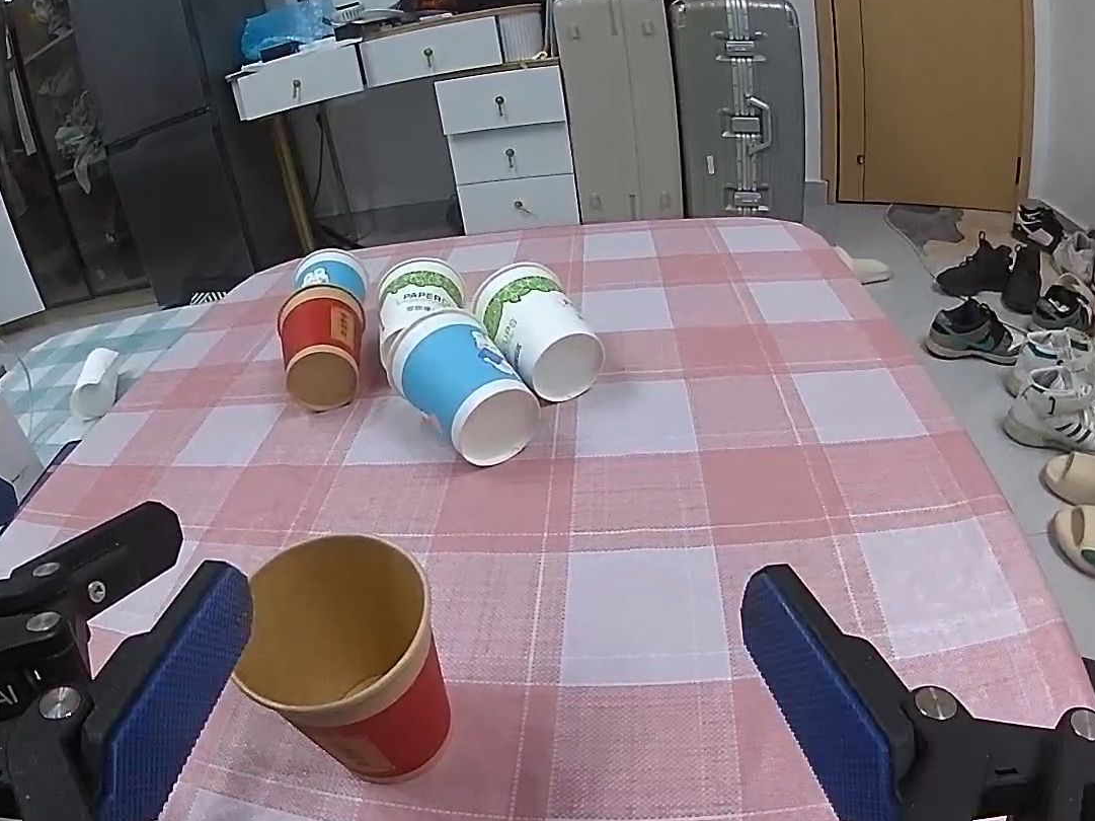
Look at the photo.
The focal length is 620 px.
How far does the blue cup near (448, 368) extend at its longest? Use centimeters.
around 10.2cm

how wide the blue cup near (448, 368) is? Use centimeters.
Around 5.5cm, I'd say.

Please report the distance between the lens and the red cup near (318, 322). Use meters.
It's 0.445m away.

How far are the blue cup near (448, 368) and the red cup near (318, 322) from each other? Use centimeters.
It's about 14.2cm.

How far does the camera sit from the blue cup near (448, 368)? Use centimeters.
35.5cm, roughly.

